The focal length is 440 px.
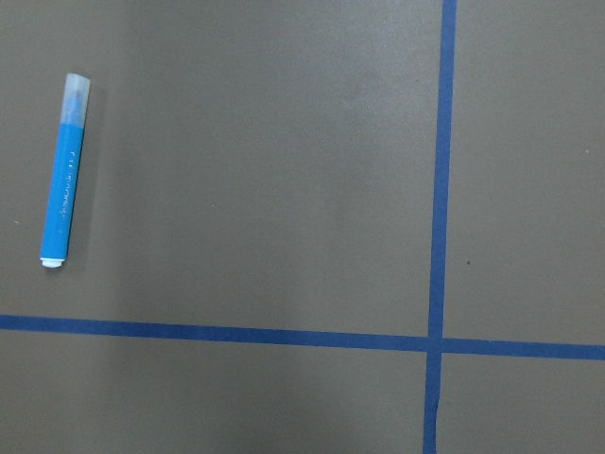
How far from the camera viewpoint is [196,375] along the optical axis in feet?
0.982

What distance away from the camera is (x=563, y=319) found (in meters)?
0.300

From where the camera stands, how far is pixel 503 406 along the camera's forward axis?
0.972 ft

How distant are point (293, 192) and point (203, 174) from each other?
6.5cm

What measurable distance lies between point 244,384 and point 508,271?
198 mm

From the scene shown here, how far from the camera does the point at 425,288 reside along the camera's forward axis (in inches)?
11.90

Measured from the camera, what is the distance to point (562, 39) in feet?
1.029

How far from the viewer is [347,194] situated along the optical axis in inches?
12.10

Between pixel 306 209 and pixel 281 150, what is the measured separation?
0.046 meters

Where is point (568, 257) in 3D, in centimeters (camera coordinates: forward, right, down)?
(30.3, 18.5, 2.2)

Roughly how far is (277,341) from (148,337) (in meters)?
0.089

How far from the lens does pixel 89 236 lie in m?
0.306

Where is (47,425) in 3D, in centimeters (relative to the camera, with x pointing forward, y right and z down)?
(29.7, -17.5, 13.7)

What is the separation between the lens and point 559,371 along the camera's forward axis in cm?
29.7

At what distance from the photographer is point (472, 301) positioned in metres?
0.301

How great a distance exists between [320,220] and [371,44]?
13.3cm

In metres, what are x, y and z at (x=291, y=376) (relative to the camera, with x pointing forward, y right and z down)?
(0.299, -0.008, 0.104)

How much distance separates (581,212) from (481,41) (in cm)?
14.1
